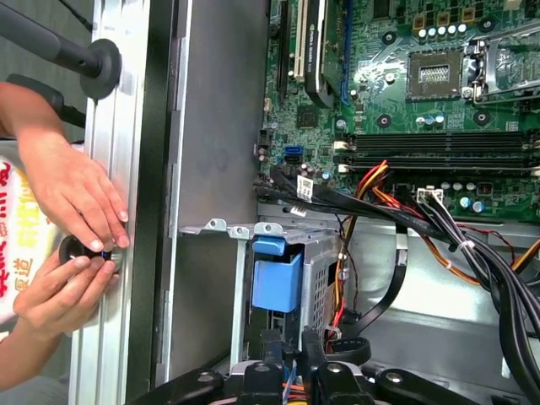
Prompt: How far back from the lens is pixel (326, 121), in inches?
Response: 12.5 in

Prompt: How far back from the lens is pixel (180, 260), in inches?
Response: 9.5 in

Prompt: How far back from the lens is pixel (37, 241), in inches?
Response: 22.7 in

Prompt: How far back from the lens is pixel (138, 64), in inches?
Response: 17.4 in

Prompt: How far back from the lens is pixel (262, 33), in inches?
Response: 13.4 in

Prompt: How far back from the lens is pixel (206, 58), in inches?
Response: 10.0 in

